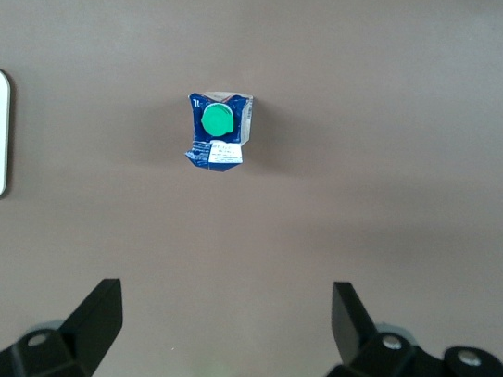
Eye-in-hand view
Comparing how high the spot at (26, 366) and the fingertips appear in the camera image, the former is lower.
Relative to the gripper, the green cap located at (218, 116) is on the left.
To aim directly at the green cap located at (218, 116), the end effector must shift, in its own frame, up.
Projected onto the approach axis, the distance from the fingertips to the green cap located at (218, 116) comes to 21.6 cm.
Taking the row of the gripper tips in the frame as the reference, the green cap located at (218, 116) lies above it.
